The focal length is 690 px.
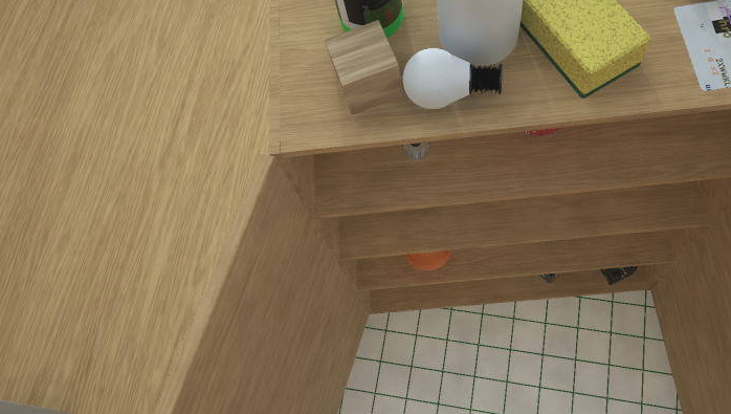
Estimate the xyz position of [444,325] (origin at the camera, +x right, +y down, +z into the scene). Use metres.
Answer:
(0.130, 0.195, 1.139)

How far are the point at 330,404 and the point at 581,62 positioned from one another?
2.243 feet

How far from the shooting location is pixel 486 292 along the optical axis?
44.88 inches

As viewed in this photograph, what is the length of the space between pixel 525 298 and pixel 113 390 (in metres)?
1.389

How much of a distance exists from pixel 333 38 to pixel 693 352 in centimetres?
70.1

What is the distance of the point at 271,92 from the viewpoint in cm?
62.0

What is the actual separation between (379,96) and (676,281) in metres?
0.618

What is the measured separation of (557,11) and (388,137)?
17.4 centimetres

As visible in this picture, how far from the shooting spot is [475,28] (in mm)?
551

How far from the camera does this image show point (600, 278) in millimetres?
1123

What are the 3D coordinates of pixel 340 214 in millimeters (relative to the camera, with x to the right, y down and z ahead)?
(-26, 8, 737)

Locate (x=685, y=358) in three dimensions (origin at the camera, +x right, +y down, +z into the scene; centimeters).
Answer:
(46.1, 21.9, 98.9)

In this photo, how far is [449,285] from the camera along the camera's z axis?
1153 millimetres

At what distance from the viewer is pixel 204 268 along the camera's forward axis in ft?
6.974

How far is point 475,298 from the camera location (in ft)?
3.737

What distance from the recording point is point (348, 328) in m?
1.035

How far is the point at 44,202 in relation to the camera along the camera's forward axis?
2291mm
